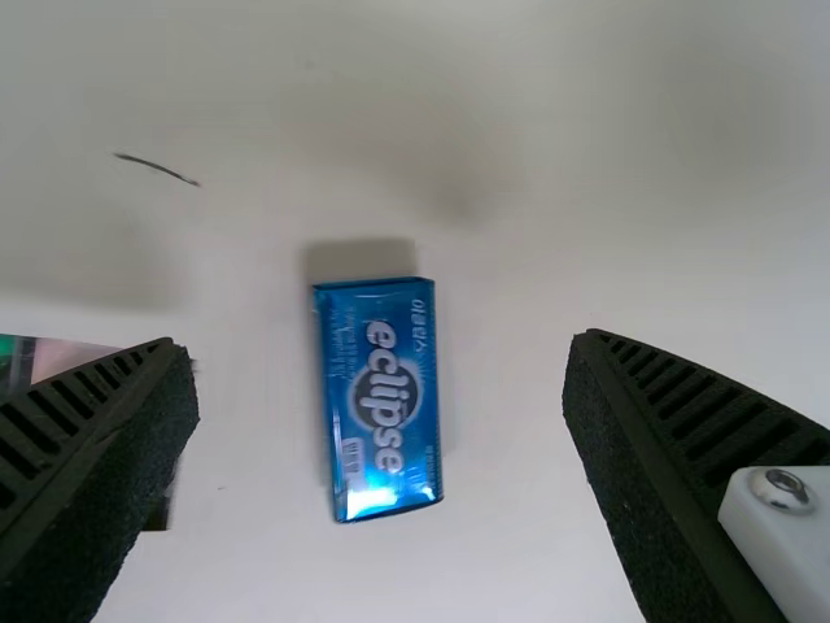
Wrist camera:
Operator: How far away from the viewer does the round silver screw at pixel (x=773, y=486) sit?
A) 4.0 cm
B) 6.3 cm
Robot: B
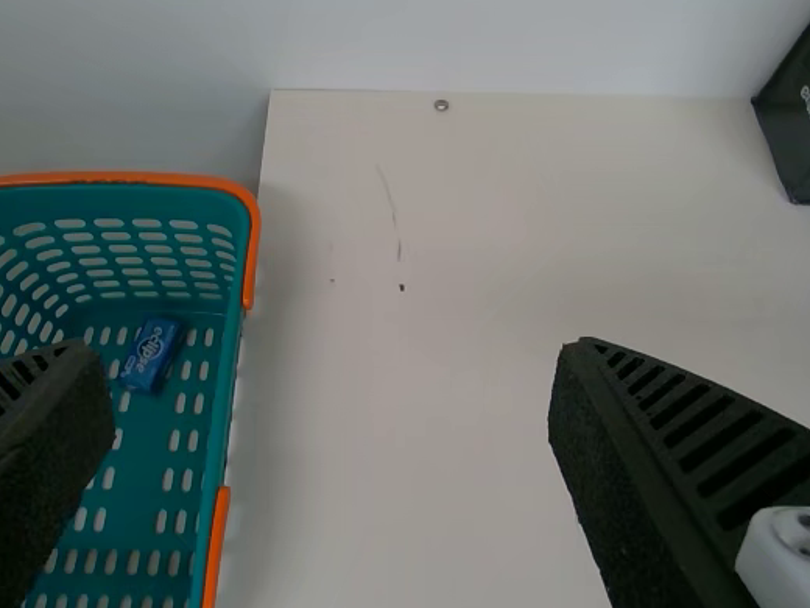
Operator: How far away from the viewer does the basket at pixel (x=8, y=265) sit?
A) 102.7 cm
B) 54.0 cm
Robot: B
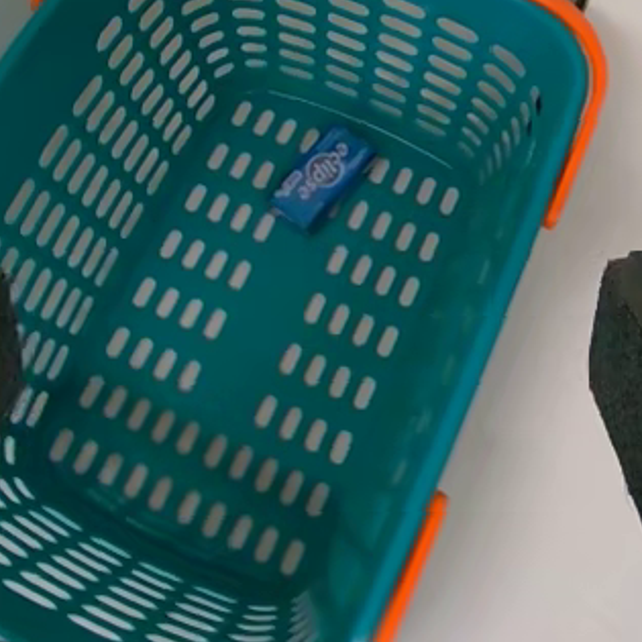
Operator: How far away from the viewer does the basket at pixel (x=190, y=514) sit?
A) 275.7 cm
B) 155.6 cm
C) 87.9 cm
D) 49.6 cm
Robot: D
